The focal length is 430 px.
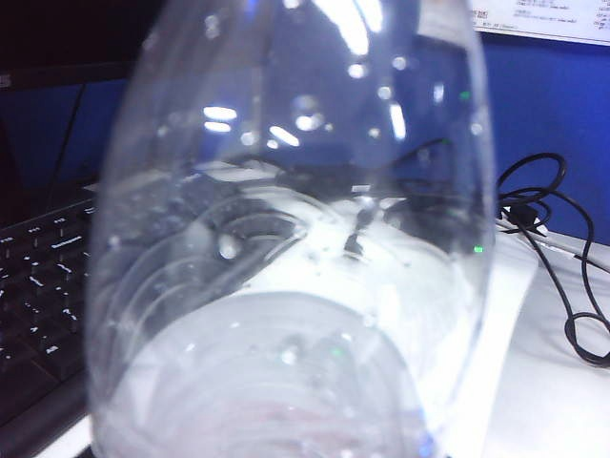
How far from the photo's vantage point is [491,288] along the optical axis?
35.1 centimetres

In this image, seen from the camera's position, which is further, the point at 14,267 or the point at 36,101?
the point at 36,101

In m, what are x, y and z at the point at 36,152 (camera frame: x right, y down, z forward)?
(-0.291, -0.082, 0.457)

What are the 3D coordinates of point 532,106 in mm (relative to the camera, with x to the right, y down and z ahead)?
(274, -154, 543)

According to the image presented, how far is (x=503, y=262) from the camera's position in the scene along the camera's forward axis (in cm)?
39.6

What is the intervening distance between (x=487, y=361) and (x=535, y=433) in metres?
0.096

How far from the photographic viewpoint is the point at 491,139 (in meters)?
0.575

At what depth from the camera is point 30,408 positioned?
196mm

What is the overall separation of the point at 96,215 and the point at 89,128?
0.807ft

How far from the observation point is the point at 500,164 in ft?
1.913

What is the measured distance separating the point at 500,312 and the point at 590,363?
145 millimetres

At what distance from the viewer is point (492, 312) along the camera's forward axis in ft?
1.060

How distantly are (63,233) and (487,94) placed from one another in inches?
19.87

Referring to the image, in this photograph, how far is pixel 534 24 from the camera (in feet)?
1.679

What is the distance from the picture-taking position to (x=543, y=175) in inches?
22.09

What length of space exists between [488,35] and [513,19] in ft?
0.101

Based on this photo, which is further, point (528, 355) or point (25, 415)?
point (528, 355)

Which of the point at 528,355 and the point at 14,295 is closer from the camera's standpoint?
the point at 14,295

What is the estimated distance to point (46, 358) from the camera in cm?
21.4

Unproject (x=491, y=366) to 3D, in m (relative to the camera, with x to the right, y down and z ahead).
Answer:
(0.112, 0.086, 0.273)

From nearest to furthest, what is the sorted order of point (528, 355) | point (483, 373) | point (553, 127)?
point (483, 373) < point (528, 355) < point (553, 127)

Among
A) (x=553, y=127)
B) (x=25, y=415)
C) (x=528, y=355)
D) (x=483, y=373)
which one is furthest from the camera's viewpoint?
(x=553, y=127)
